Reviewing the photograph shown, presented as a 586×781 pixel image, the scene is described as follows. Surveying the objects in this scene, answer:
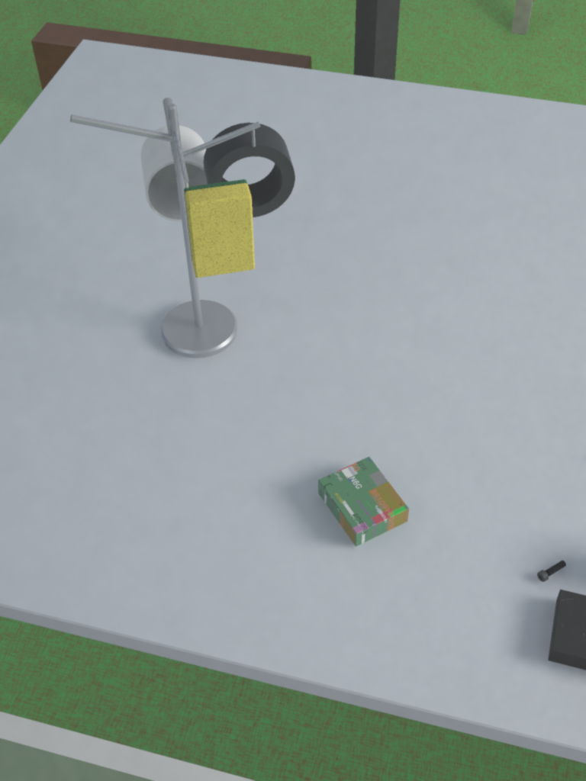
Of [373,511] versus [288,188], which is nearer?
[373,511]

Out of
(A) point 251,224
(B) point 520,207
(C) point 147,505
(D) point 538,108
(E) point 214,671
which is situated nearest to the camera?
(A) point 251,224

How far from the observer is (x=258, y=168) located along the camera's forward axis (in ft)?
5.387

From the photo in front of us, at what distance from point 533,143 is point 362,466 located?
766 mm

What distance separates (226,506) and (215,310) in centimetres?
32.3

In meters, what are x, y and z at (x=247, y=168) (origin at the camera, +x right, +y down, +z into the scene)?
(-0.075, -0.364, 1.643)

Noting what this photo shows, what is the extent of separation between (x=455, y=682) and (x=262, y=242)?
0.743 m

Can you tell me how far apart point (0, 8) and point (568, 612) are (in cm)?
364.1

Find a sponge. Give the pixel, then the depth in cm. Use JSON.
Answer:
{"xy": [220, 227], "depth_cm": 108.2}

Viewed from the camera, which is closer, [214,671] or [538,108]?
[538,108]

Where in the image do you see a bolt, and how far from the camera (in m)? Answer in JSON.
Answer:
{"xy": [550, 571], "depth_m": 1.122}

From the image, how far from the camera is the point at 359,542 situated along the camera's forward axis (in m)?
1.156

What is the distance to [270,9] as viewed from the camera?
388.9cm

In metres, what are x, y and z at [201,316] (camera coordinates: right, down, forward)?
(-0.127, -0.104, 1.396)

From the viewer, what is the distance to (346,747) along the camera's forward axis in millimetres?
1960

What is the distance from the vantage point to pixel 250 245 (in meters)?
1.110

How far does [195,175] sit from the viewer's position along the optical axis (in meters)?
1.366

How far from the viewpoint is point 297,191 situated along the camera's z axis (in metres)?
1.601

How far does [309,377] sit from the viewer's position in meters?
1.335
